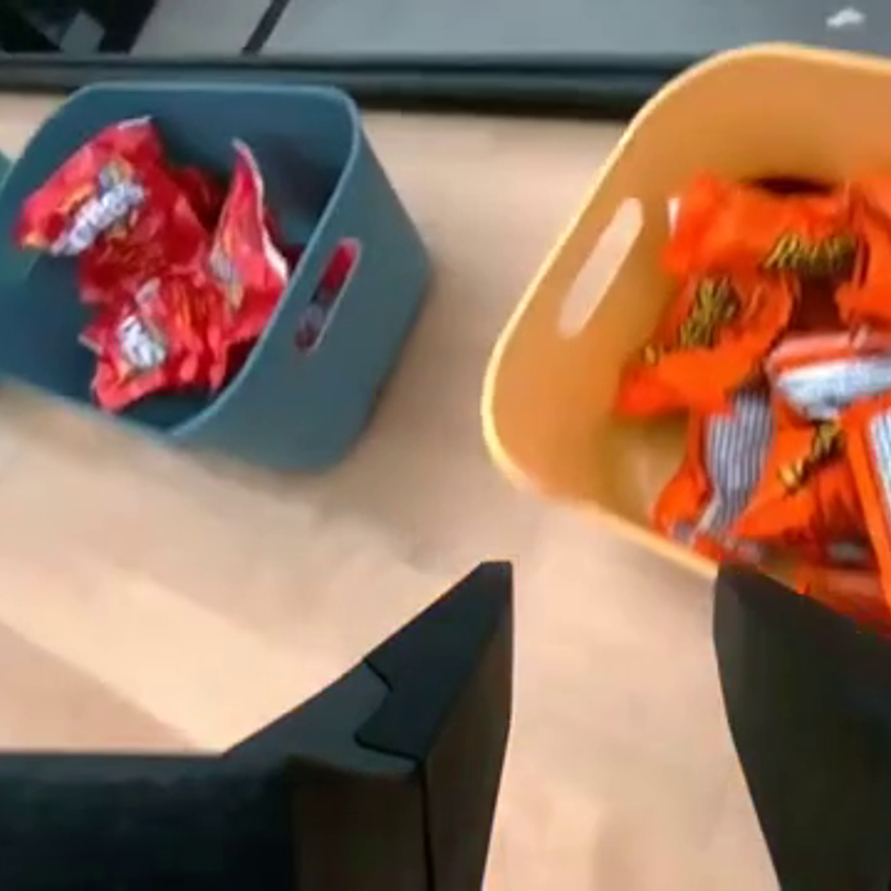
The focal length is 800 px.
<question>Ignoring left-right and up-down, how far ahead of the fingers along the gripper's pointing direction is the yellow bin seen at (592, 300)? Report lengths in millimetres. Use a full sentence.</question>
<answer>The gripper's remaining advance to be level with the yellow bin seen at (592, 300) is 154 millimetres.</answer>
